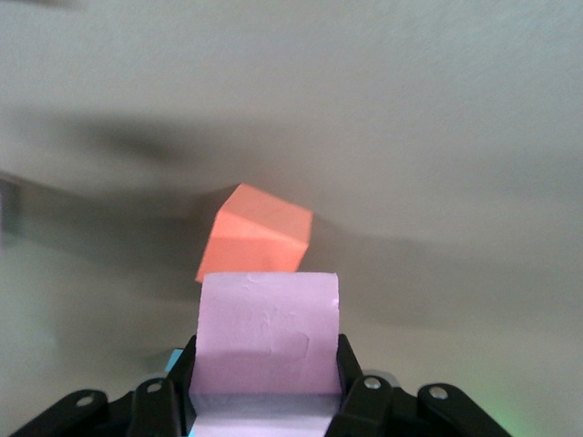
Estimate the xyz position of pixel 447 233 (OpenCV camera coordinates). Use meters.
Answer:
(0.121, 0.011, 0.276)

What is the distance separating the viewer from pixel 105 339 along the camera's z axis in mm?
359

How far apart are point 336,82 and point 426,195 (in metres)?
0.107

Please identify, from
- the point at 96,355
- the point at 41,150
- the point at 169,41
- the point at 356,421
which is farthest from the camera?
the point at 96,355

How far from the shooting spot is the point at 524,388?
329mm

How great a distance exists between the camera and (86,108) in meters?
0.265

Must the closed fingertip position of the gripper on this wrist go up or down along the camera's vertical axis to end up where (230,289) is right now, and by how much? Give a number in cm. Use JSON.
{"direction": "up", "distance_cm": 3.1}

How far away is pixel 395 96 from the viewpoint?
0.789 feet

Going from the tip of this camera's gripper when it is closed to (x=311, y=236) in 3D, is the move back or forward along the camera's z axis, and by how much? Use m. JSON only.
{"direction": "forward", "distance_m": 0.125}

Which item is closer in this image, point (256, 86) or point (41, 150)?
point (256, 86)

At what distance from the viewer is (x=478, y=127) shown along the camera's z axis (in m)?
0.243

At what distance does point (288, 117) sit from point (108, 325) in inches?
10.75

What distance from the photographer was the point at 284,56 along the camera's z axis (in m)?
0.238

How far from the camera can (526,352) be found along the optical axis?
0.314 meters

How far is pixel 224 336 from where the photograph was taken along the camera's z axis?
13.7 centimetres

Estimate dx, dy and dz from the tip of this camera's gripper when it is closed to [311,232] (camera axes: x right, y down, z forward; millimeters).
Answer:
(25, -49, 123)

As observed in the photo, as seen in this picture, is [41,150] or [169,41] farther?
[41,150]

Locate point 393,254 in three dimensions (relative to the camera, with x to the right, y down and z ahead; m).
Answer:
(0.081, 0.028, 0.288)

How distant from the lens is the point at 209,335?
0.137m

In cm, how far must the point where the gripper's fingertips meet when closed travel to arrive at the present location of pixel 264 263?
7.5

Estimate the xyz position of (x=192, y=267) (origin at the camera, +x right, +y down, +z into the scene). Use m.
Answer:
(-0.090, 0.042, 0.312)

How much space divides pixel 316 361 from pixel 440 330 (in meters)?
0.223

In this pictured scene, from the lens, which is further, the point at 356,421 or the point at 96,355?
the point at 96,355

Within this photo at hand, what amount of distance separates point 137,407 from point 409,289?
244 mm

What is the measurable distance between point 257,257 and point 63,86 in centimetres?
19.5

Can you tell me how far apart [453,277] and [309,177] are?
146 mm

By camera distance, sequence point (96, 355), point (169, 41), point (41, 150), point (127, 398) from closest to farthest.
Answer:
point (127, 398) → point (169, 41) → point (41, 150) → point (96, 355)
